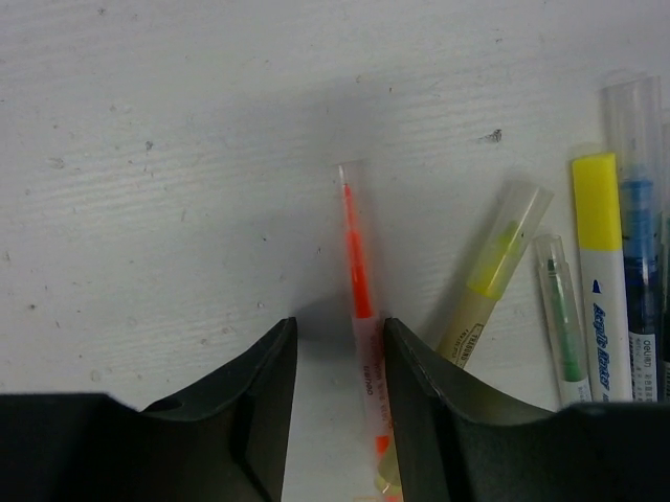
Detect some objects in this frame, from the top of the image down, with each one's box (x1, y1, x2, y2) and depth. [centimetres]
blue pen: [603, 76, 665, 402], 12.7 cm
red pen: [338, 162, 392, 460], 14.8 cm
yellow highlighter pen: [376, 181, 553, 494], 13.8 cm
green pen: [534, 235, 591, 406], 14.5 cm

